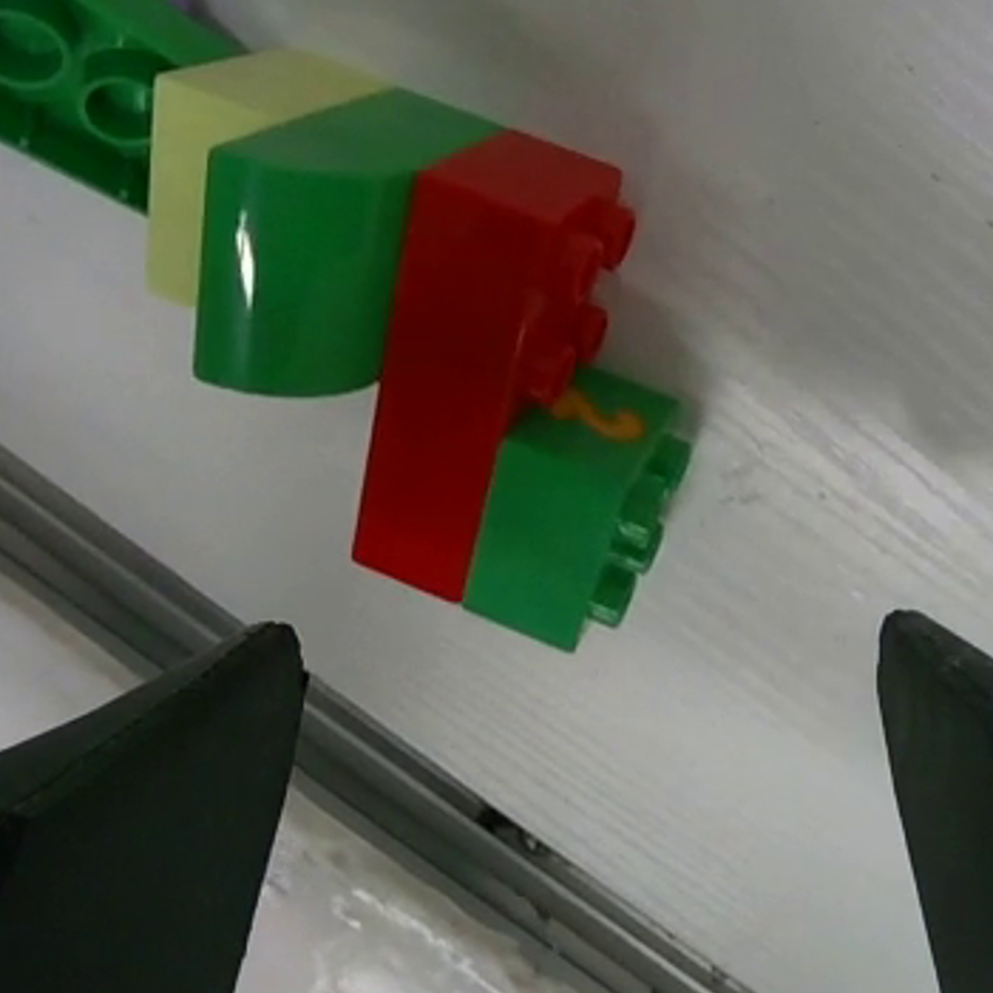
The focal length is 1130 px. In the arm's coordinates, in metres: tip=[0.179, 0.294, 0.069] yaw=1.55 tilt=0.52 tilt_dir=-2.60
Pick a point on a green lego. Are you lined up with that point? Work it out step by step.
Green lego: at (594, 466)
Spot straight below the gripper: (636, 562)
Error right in the picture ~ -0.004 m
Error up in the picture ~ 0.018 m
Picture right, in the arm's axes = (cos(yaw), sin(yaw)) = (cos(1.55), sin(1.55)) = (0.021, 1.000)
Picture up, in the arm's axes = (-sin(yaw), cos(yaw)) = (-1.000, 0.021)
Move = error right * picture right + error up * picture up = -0.004 * (0.021, 1.000) + 0.018 * (-1.000, 0.021) = (-0.018, -0.004) m
Goal = tip + move = (0.179, 0.294) + (-0.018, -0.004) = (0.161, 0.290) m
Distance to move = sqrt((-0.018)**2 + (-0.004)**2) = 0.018 m
Lined up (within 0.02 m)? 0.018 < 0.02, so yes
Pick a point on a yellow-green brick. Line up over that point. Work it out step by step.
Yellow-green brick: at (234, 97)
Spot straight below the gripper: (636, 562)
Error right in the picture ~ -0.051 m
Error up in the picture ~ 0.067 m
Picture right, in the arm's axes = (cos(yaw), sin(yaw)) = (cos(1.55), sin(1.55)) = (0.021, 1.000)
Picture up, in the arm's axes = (-sin(yaw), cos(yaw)) = (-1.000, 0.021)
Move = error right * picture right + error up * picture up = -0.051 * (0.021, 1.000) + 0.067 * (-1.000, 0.021) = (-0.068, -0.050) m
Goal = tip + move = (0.179, 0.294) + (-0.068, -0.050) = (0.111, 0.244) m
Distance to move = sqrt((-0.068)**2 + (-0.050)**2) = 0.084 m
Lined up before moving (within 0.02 m)? 0.084 >= 0.02, so no
